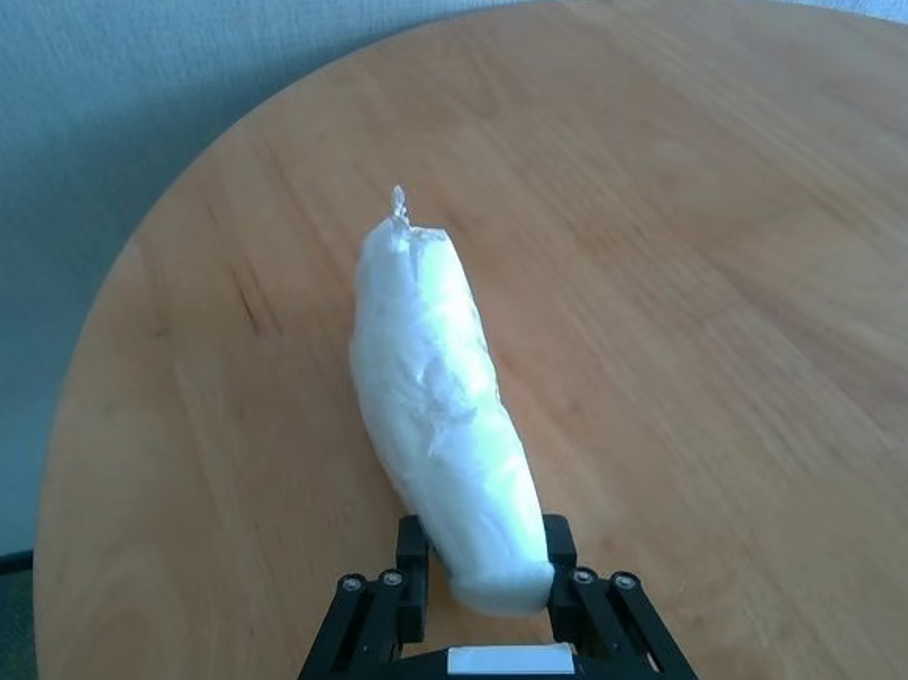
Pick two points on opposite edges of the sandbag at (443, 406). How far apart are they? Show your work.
Actual size: about 4.1 cm
Edge pixels: (368, 431), (499, 388)
Size in the image = sqrt((499 - 368)^2 + (431 - 388)^2) = 138 px
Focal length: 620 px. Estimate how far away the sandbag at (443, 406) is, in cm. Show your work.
Distance from the camera = focal length * actual size / size in the image = 620 * 4.1 / 138 = 18.4 cm
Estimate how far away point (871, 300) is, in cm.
26.3
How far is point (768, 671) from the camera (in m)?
0.178
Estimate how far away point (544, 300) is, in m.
0.262
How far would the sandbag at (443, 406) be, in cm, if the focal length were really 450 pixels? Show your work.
Distance from the camera = focal length * actual size / size in the image = 450 * 4.1 / 138 = 13.4 cm
